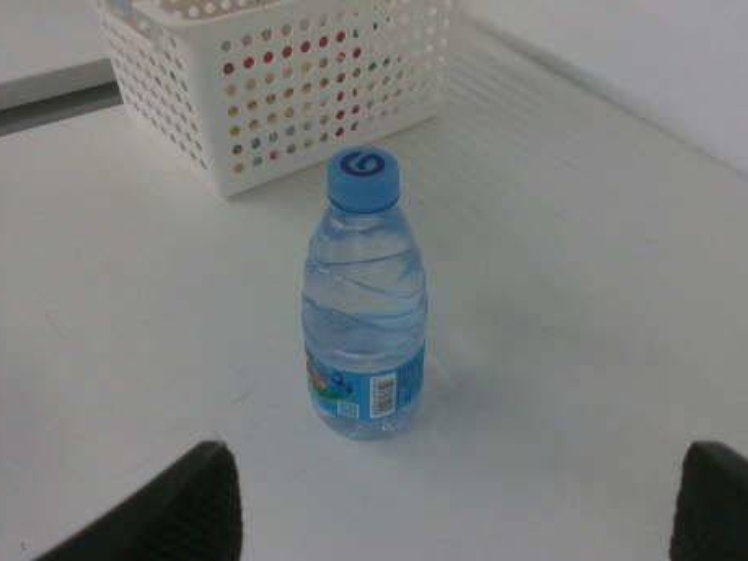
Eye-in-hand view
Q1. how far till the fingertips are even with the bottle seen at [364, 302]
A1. 211 millimeters.

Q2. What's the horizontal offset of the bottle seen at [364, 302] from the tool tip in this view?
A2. Left: 34 millimeters.

